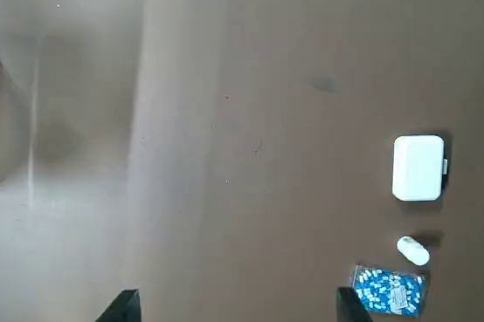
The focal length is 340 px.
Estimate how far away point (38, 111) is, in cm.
55.5
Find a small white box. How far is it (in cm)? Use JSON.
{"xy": [420, 163], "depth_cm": 54.9}
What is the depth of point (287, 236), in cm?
60.1
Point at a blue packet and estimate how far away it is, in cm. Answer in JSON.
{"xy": [385, 291], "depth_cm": 61.3}
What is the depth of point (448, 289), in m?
0.62
